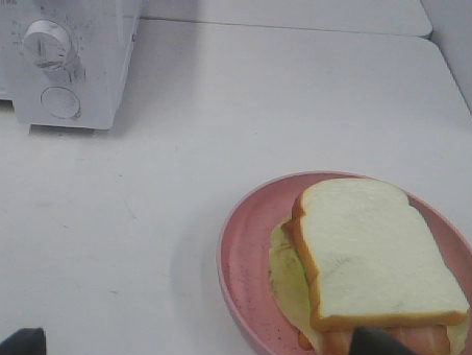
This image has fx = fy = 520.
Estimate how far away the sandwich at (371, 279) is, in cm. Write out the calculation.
Real size ~ 12.7 cm
Opposite edges: (290, 322), (436, 245)
Size in the image = sqrt((436 - 290)**2 + (322 - 245)**2) = 165 px
Distance = focal length * real size / size in the image = 520 * 12.7 / 165 = 40.0 cm
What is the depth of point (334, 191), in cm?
42.9
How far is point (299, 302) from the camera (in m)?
0.39
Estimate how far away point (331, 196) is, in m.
0.42
